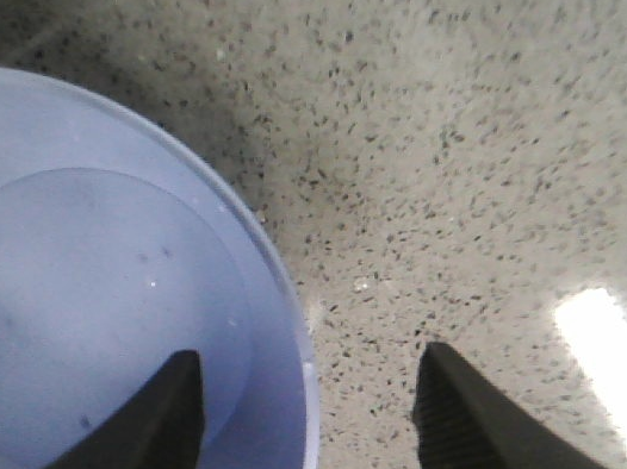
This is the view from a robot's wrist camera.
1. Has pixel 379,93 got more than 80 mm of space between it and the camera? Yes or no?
Yes.
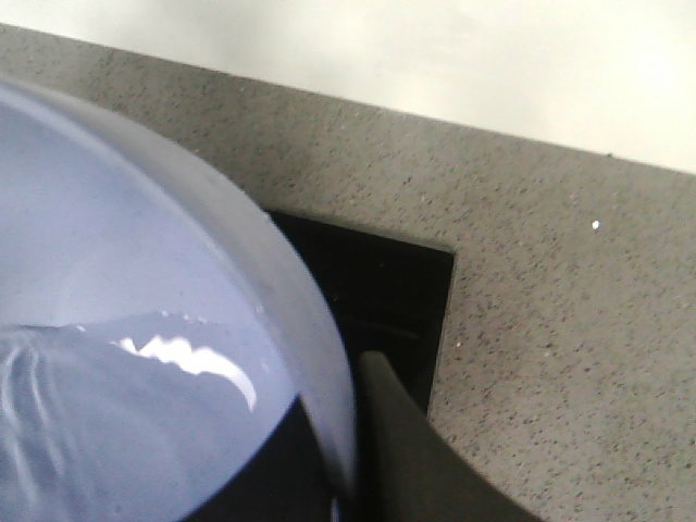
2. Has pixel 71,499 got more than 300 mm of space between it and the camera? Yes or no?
No.
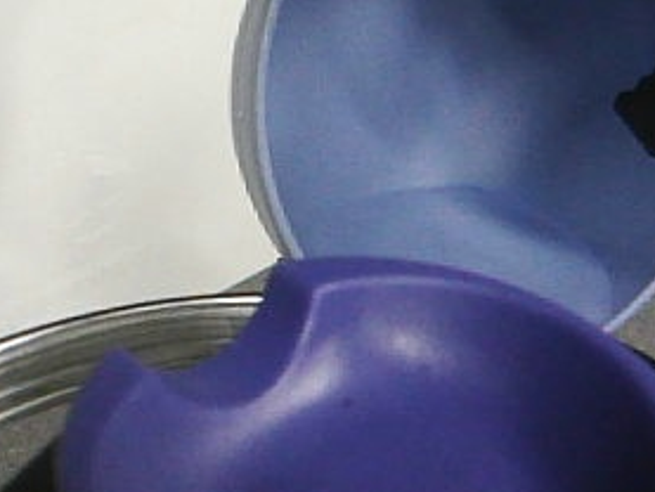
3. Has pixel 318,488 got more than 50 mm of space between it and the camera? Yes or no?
Yes.
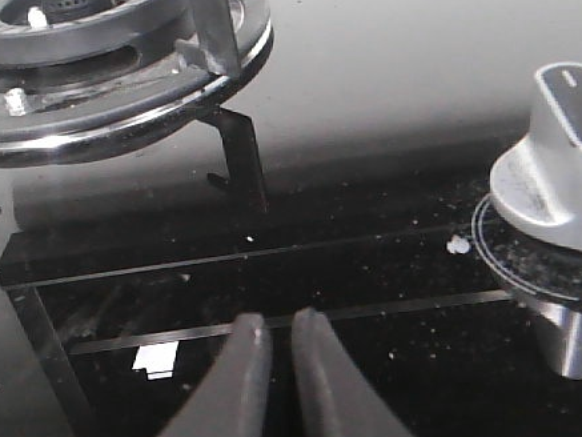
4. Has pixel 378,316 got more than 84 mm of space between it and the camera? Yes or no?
Yes.
